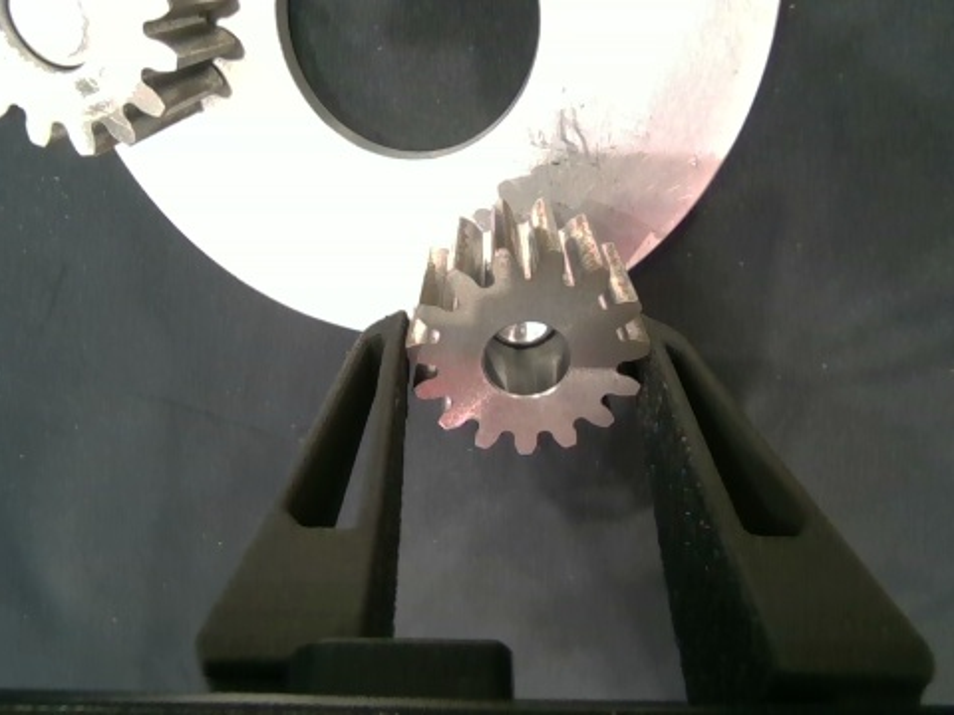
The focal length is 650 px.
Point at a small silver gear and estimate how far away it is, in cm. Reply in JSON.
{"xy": [547, 370], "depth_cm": 11.8}
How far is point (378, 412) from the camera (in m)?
0.095
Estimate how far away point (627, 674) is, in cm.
23.8
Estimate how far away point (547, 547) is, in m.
0.207
